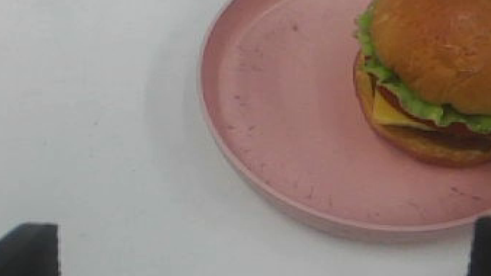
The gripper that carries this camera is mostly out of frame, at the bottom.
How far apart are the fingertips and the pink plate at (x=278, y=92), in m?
0.312

